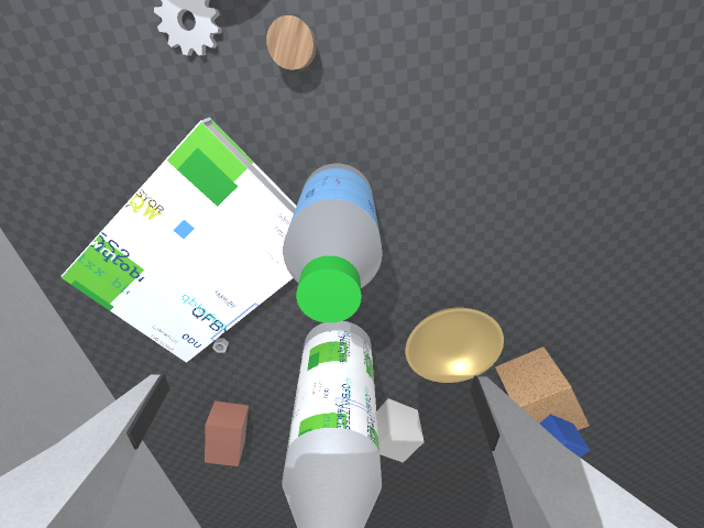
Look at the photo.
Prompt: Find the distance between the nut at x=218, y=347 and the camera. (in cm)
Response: 35.9 cm

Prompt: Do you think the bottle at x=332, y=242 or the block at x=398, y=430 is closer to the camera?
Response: the bottle

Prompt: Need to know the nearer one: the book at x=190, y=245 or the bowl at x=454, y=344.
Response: the book

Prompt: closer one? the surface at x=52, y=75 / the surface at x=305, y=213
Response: the surface at x=305, y=213

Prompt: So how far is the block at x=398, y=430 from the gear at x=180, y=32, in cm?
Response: 38.3 cm

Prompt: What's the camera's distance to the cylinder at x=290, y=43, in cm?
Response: 21.6 cm

